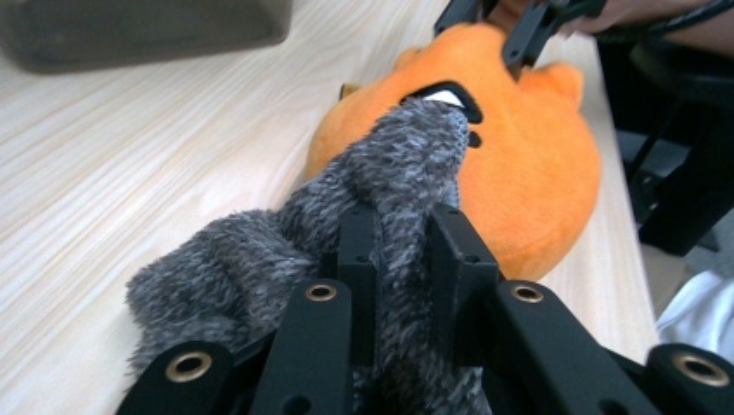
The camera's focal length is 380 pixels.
Question: How much distance separates the camera from the orange plush toy @ (528, 182)? Answer in centimetres. Return JSON.
Answer: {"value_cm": 14.4}

Question: Camera distance of the point at (293, 44)? Answer in centimetres. Return JSON.
Answer: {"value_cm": 32.3}

Question: Give an estimate of the distance between the point at (293, 44) and the orange plush toy @ (528, 182). Answer in centimetres. Return JSON.
Answer: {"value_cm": 25.6}

